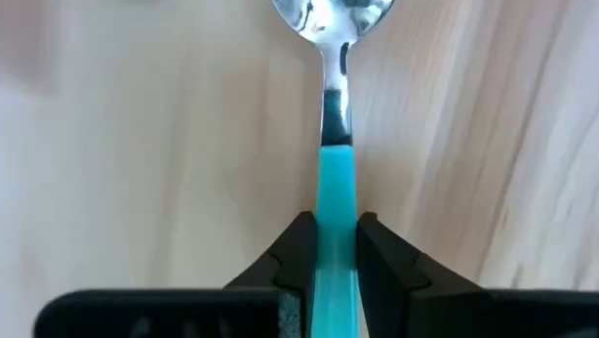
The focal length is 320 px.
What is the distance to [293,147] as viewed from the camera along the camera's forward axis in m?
0.11

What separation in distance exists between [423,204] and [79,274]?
0.13 m

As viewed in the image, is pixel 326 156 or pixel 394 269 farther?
pixel 326 156

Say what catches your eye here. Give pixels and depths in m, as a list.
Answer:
- turquoise-handled spoon (332, 142): 0.105 m

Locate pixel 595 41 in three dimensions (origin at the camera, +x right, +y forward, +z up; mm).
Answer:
(103, 109, 44)

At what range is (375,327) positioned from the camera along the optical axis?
78mm

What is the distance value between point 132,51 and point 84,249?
0.235 ft

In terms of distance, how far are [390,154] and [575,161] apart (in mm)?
72

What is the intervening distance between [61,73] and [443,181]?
0.13 metres

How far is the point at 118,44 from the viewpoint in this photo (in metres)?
0.10

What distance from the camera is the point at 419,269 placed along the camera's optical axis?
0.07m

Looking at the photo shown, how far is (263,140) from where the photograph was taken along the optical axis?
4.28 inches

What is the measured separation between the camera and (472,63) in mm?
108

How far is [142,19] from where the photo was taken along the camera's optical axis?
0.10 metres

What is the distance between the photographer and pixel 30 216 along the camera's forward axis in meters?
0.11

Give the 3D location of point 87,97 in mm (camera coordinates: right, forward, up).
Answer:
(-69, 102, 23)

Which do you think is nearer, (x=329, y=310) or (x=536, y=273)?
(x=329, y=310)

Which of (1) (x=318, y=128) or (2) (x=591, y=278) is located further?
(2) (x=591, y=278)
